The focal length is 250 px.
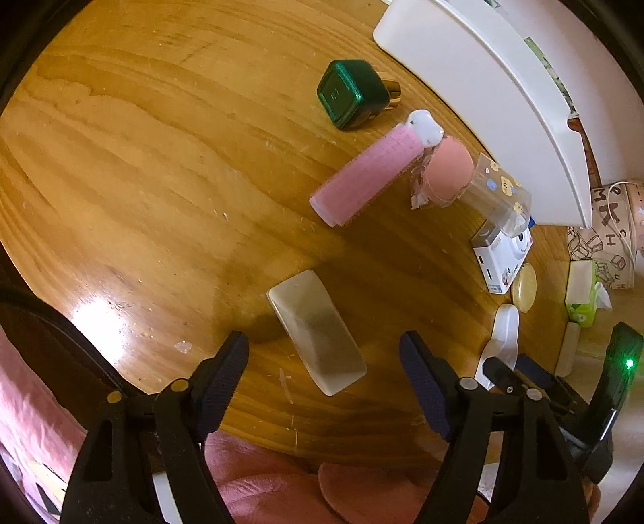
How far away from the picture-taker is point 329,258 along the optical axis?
0.14m

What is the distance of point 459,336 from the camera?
0.18 metres

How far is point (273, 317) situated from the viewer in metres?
0.13

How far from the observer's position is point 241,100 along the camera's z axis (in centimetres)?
12.2

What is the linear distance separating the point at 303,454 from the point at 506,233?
0.23 meters

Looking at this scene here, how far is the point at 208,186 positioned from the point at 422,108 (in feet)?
0.59

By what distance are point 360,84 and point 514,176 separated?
202 millimetres

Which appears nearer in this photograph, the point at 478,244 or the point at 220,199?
the point at 220,199

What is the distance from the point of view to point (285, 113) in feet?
0.43

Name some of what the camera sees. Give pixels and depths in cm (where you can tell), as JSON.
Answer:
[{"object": "pale cream block", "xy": [316, 330]}, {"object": "green cube bottle", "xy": [352, 94], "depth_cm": 10.8}, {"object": "round wooden table", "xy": [141, 169], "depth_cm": 10.4}, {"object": "pink roller", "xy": [362, 181], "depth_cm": 12.3}]

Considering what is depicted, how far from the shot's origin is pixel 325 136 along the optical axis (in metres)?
0.14

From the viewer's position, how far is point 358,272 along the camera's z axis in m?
0.15

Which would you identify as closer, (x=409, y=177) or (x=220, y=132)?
(x=220, y=132)

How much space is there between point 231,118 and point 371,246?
11.6 cm

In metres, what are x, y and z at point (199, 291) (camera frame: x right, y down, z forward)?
(-0.064, 0.011, 0.118)

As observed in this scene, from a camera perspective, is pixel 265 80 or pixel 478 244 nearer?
pixel 265 80

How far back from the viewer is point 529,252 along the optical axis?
8.73 inches

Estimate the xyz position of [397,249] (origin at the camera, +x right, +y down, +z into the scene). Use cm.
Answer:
(4.8, -1.3, 15.5)
